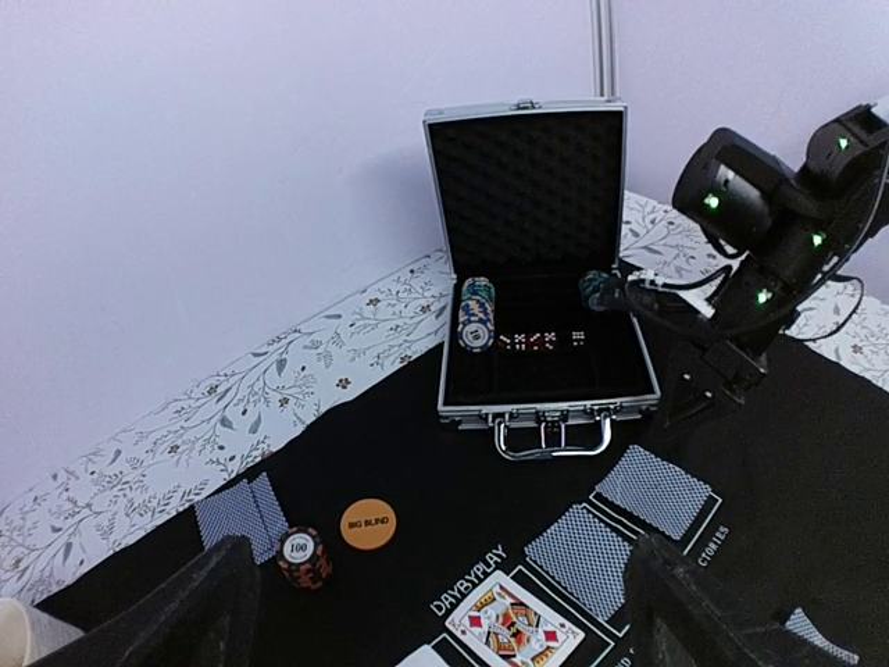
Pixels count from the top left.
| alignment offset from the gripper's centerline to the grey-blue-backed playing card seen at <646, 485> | right by 7 in, down by 7 in |
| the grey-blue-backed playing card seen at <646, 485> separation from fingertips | 13 in |
